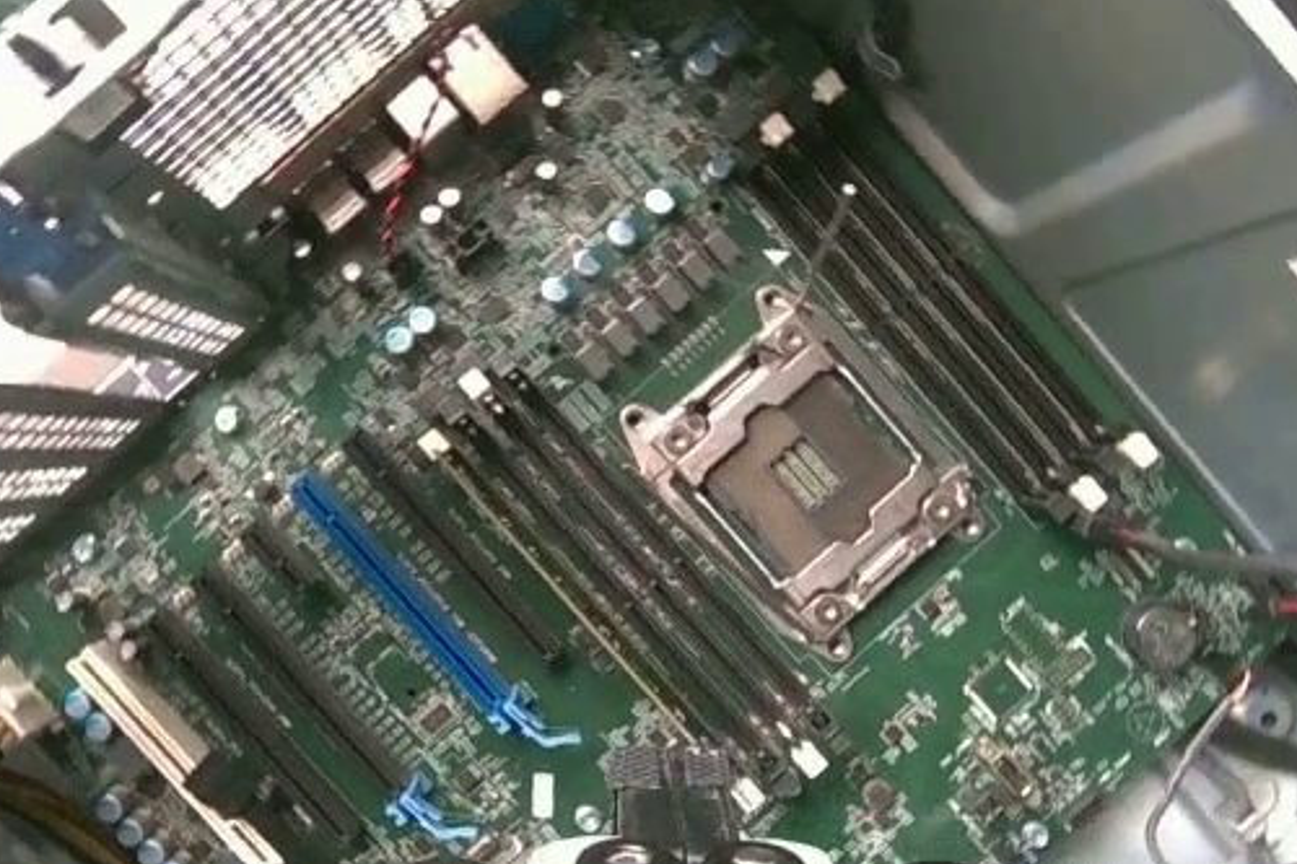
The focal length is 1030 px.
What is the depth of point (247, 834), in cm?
29.8
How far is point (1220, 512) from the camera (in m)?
0.32
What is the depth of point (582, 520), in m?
0.32
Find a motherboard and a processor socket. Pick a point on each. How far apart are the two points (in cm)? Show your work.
Motherboard: at (660, 432), depth ~ 31.1 cm
Processor socket: at (797, 460), depth ~ 31.5 cm
Gap in the image plane ~ 4.3 cm
Depth gap = 31.5 - 31.1 = 0.4 cm
Total distance = sqrt(gap in the image plane**2 + depth gap**2) = sqrt(4.3**2 + 0.4**2) = 4.3 cm
